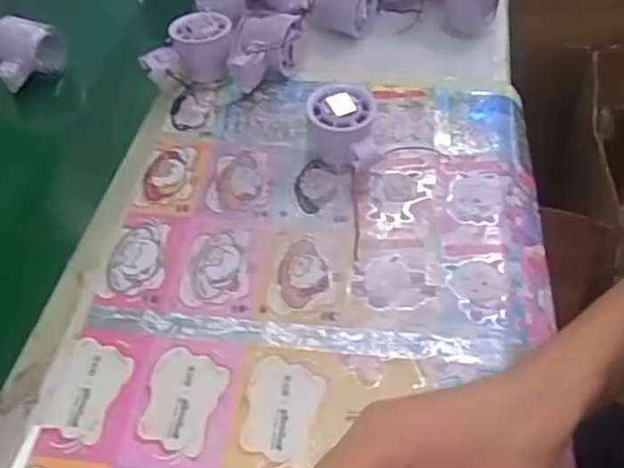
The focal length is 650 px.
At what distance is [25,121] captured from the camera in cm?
89.8

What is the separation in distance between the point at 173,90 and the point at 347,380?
0.335 metres

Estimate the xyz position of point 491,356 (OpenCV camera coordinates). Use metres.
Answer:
(0.124, 0.084, 0.454)

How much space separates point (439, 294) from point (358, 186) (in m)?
0.121

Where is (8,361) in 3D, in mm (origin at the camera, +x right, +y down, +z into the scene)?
(-446, 186, 982)

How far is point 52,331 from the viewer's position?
48.3 cm

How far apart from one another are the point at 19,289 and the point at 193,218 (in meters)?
0.571

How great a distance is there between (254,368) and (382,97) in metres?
0.296

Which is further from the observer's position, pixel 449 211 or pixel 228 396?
pixel 449 211

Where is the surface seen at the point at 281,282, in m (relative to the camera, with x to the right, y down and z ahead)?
(-0.023, 0.036, 0.498)

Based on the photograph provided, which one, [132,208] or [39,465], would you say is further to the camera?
[132,208]

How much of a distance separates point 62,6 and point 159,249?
1.582 feet

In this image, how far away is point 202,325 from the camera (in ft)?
1.566

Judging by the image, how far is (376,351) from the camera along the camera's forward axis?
0.460 metres

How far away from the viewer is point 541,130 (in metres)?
0.928

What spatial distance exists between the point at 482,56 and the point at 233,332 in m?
0.386

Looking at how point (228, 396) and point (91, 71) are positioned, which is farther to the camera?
point (91, 71)

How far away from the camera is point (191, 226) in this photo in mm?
532

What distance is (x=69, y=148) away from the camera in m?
0.940

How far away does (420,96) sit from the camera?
619mm

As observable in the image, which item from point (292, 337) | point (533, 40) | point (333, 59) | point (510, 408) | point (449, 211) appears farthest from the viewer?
point (533, 40)

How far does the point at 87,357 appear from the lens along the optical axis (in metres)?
0.461

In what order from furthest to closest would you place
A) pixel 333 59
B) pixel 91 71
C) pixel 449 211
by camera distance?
pixel 91 71
pixel 333 59
pixel 449 211
